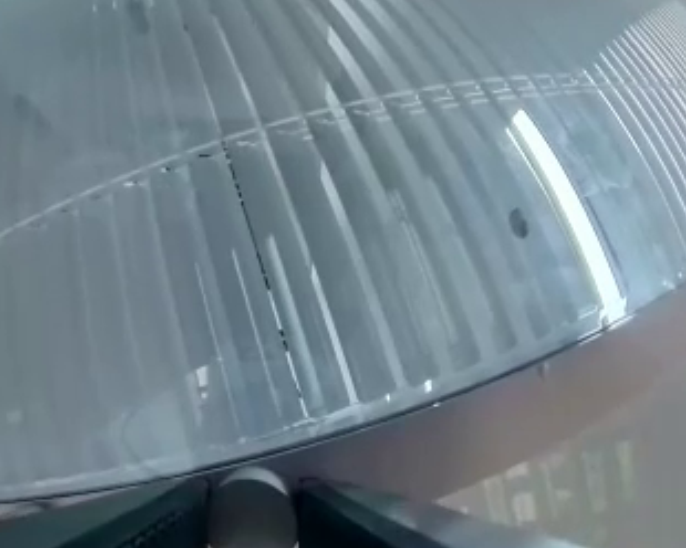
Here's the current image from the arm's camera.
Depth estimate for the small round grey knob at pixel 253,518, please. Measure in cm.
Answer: That's 9.3 cm.
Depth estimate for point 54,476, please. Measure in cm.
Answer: That's 10.5 cm.
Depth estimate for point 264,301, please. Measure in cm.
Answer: That's 13.8 cm.
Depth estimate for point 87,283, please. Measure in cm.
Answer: That's 13.2 cm.
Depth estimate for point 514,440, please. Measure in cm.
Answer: That's 11.2 cm.
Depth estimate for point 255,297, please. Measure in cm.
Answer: That's 13.8 cm.
